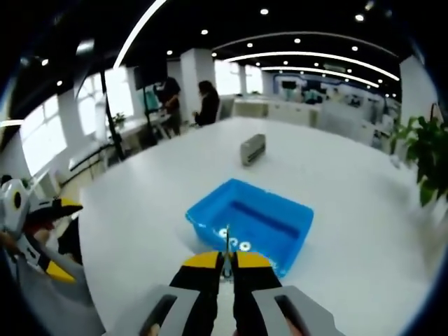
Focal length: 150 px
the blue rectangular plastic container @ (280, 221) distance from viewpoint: 24.7 centimetres.
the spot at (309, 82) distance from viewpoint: 370.7 centimetres.
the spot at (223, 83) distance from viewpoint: 448.2 centimetres.
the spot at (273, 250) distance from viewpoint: 20.8 centimetres.
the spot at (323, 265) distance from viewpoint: 16.7 centimetres.
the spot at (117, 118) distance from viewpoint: 212.2 centimetres.
